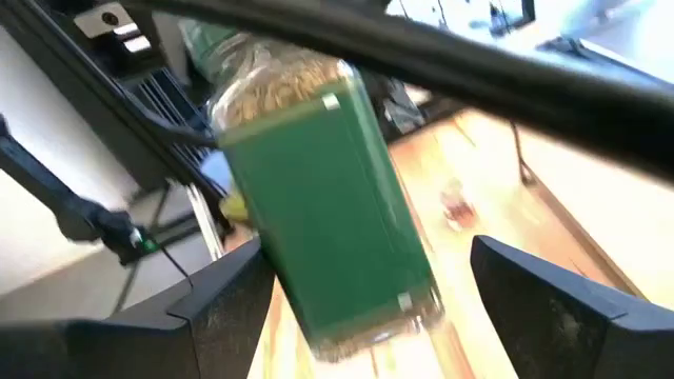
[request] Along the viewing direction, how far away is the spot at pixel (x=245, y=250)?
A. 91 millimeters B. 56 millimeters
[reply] A.
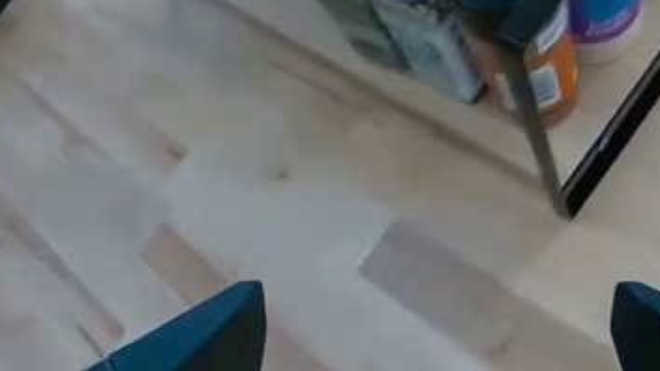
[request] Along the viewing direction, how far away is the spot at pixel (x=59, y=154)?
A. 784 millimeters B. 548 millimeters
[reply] B.
